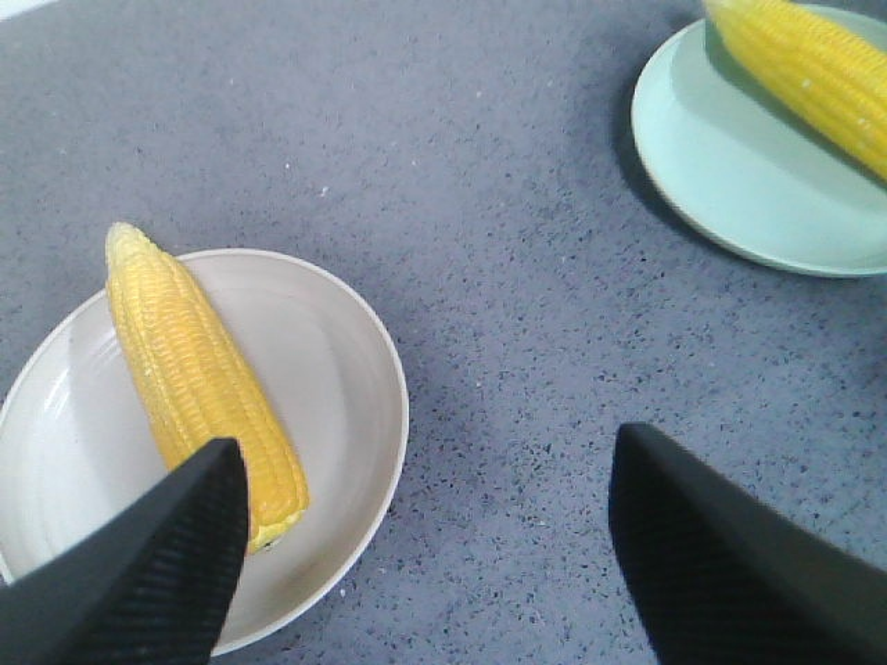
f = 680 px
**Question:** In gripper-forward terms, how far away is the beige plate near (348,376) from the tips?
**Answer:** 20.8 cm in the pointing direction.

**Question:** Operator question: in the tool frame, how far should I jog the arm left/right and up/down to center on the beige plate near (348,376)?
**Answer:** Move 3.8 cm left and 9.0 cm down.

